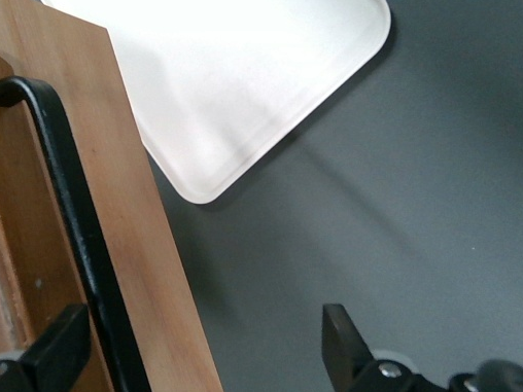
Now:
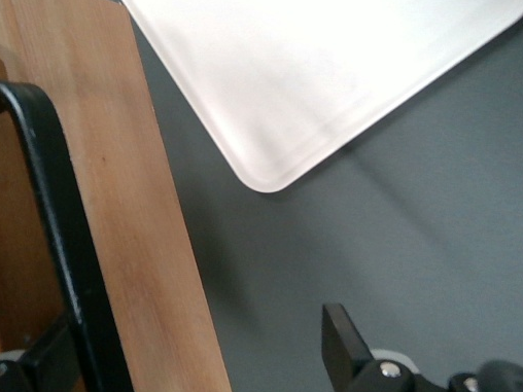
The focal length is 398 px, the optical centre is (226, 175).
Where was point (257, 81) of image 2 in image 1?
[189, 109]
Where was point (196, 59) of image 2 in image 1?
[137, 92]
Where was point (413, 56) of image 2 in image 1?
[308, 82]
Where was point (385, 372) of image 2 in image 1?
on the gripper
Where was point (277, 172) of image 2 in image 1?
[210, 185]
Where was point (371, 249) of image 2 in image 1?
[291, 245]
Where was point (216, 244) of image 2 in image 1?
hidden
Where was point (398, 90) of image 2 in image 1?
[300, 110]
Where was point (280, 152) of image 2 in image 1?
[211, 168]
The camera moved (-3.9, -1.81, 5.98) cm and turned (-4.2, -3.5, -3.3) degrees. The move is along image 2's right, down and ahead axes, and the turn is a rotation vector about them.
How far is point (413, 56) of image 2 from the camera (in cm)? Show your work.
Match in image 1: (308, 82)
Lens distortion: small
Corrected for the turn = (308, 82) rotated by (4.2, 3.5, 3.3) degrees = (342, 55)
Parallax in x = 342 - 413 = -71 px
Pixels from centre = 342 - 226 = 116 px
Depth = (focal length * move right - pixels from centre * move ahead) / parallax = (398 * (-3.9) - 116 * 5.98) / (-71) = (-1552.2 - 693.68) / (-71) = -2245.88 / (-71) = 31.6 cm
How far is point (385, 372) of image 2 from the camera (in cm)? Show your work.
Match in image 1: it moves with the camera, so can't triangulate
Depth by eye ≈ 9.3 cm
